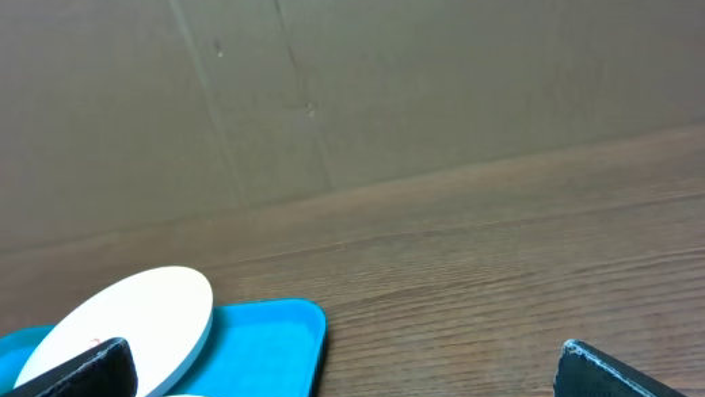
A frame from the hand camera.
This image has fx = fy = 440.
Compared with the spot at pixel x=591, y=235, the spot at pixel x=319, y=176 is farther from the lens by 0.246 meters.
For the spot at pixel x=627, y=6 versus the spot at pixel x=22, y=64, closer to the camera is the spot at pixel x=627, y=6.
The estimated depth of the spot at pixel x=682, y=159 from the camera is 0.482 meters.
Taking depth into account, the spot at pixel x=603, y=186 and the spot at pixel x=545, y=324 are 0.220 meters apart.
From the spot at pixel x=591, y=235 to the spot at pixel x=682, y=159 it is 0.176 meters.
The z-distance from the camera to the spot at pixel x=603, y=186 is 0.474 meters.
